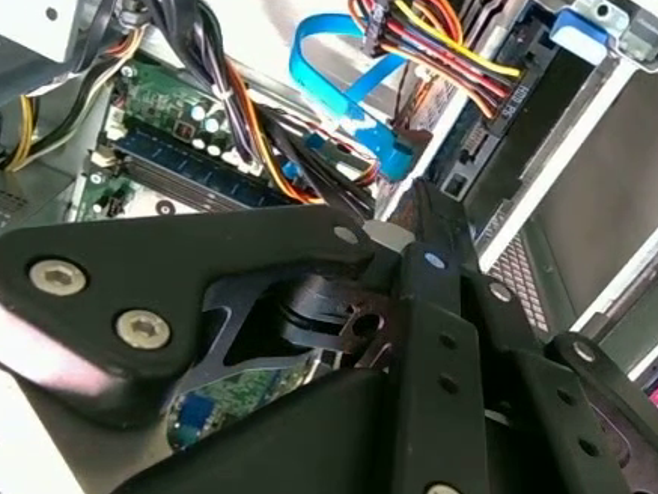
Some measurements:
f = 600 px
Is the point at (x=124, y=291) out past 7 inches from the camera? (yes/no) No
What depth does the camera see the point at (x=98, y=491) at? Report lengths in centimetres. 6.6 centimetres
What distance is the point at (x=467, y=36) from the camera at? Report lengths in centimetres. 23.6 centimetres
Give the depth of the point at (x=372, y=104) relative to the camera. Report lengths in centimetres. 33.7 centimetres
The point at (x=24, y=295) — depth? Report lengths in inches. 2.9 inches
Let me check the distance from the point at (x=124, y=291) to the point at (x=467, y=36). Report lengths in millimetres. 198 millimetres
